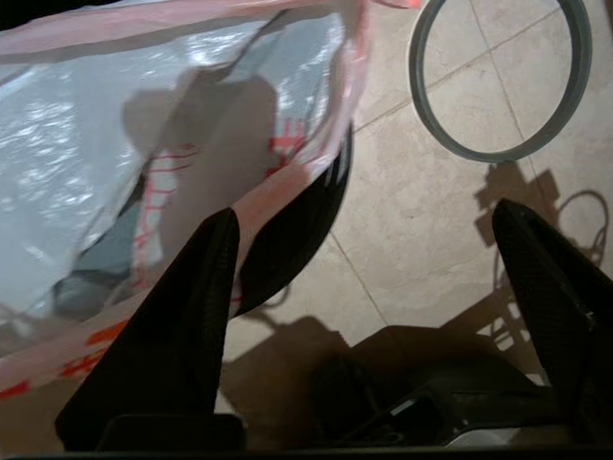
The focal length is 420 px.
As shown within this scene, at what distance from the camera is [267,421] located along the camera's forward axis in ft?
2.087

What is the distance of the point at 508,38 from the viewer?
0.533 metres

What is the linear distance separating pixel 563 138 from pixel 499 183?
0.115m

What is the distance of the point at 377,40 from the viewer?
0.512 metres

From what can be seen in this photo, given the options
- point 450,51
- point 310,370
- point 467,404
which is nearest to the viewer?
point 467,404

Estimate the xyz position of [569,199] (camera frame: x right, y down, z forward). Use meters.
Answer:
(0.400, -0.046, 0.612)

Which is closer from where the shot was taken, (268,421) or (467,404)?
(467,404)

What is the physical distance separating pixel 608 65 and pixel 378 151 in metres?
0.357

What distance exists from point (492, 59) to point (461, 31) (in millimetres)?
58

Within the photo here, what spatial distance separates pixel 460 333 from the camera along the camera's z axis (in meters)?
0.648

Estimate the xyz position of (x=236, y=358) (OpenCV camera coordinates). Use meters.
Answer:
(-0.103, 0.186, 0.601)

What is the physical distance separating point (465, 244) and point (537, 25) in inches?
12.17

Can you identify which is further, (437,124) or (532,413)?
(437,124)

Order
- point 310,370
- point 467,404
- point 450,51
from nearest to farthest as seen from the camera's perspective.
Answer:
point 467,404
point 450,51
point 310,370

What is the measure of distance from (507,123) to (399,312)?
313 mm

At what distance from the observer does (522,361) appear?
2.242ft

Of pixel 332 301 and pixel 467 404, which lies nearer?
pixel 467 404

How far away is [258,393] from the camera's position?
0.621 m

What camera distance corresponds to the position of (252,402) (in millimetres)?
624

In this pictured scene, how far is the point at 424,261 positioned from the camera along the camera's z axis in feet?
1.983

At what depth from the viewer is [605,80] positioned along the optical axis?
0.569 meters

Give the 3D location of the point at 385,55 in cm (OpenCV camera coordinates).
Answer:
(9.8, -21.8, 51.6)

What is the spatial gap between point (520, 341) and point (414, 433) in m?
0.359
